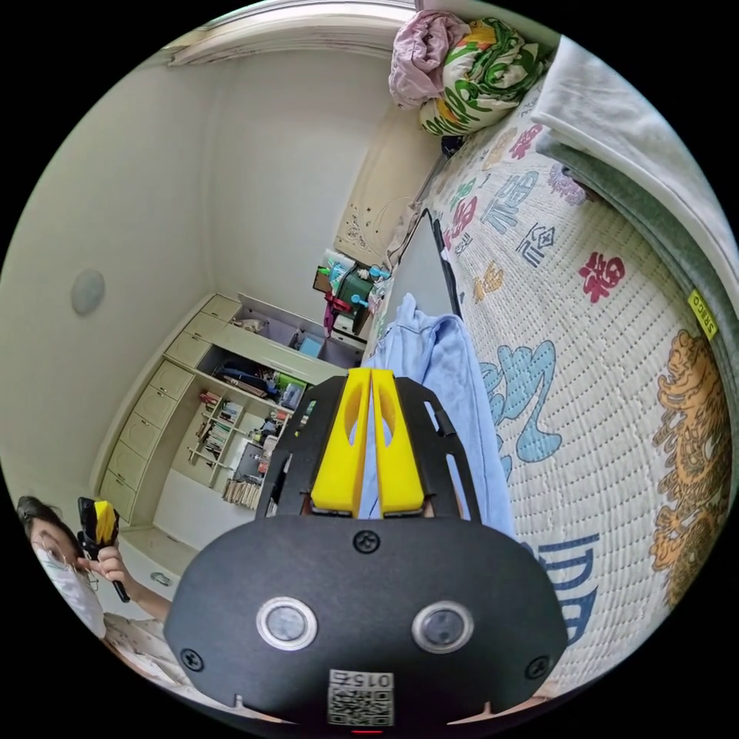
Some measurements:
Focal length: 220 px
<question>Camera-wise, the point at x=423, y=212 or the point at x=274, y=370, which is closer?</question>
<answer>point at x=423, y=212</answer>
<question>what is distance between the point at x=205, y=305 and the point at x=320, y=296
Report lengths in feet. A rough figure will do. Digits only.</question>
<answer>10</answer>
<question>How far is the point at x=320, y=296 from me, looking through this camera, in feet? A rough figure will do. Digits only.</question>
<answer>14</answer>
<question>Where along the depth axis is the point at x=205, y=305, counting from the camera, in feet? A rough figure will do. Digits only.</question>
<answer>14</answer>
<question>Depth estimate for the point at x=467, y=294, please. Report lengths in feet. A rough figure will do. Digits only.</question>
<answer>2</answer>
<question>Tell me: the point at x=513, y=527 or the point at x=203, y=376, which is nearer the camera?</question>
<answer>point at x=513, y=527</answer>
